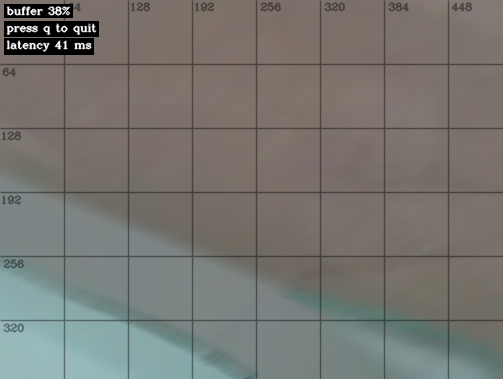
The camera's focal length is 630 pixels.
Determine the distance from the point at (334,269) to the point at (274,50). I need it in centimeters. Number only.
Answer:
9.9
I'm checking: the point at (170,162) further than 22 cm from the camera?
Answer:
Yep.
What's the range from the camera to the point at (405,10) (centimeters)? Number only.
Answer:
26.4
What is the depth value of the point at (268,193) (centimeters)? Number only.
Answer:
27.3
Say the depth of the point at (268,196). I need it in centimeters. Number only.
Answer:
27.3
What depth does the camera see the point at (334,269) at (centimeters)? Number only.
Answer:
25.9
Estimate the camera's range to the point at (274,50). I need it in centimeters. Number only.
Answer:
28.2
